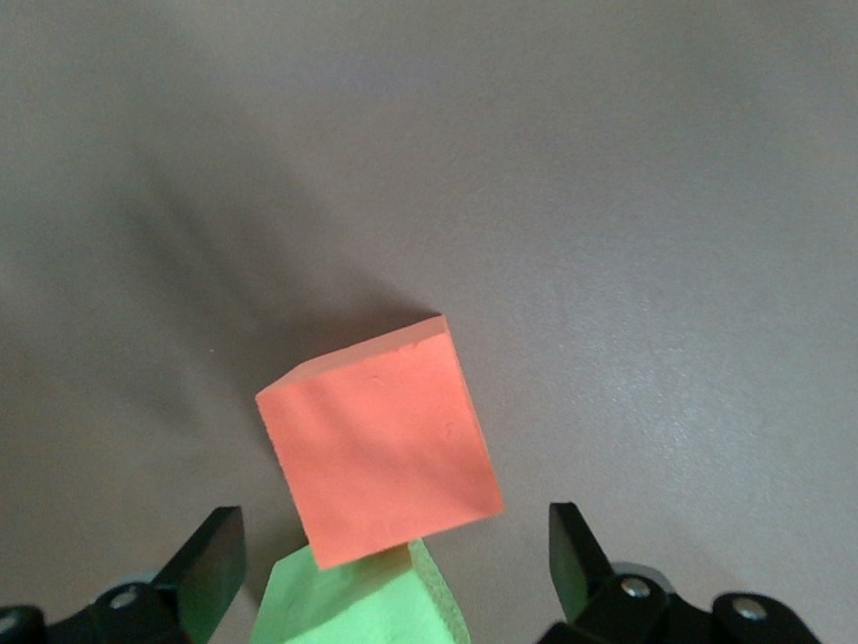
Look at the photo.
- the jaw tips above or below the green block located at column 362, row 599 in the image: above
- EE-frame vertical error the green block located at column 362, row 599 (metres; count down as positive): 0.025
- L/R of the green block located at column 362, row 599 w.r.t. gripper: left
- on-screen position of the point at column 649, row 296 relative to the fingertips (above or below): above
